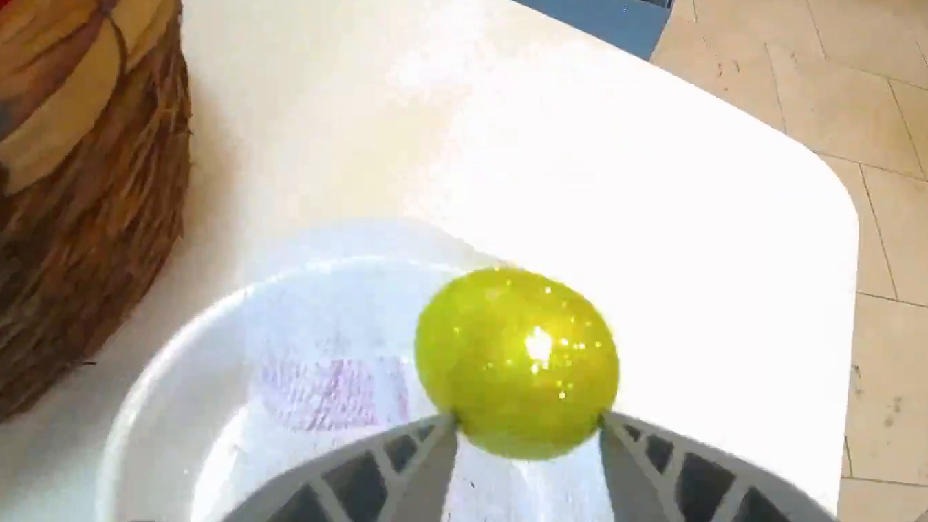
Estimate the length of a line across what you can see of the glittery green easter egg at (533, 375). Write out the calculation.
Physical size ≈ 3.7 cm
Edges: (446, 285), (592, 436)
Apparent size = sqrt((592 - 446)^2 + (436 - 285)^2) = 210 px
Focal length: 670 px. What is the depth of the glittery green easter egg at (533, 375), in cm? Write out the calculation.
Depth = focal length * physical size / apparent size = 670 * 3.7 / 210 = 11.8 cm
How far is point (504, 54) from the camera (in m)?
0.353
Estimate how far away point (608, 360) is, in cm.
11.7
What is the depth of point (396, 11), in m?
0.356
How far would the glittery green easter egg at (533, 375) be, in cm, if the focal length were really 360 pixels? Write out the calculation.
Depth = focal length * physical size / apparent size = 360 * 3.7 / 210 = 6.3 cm
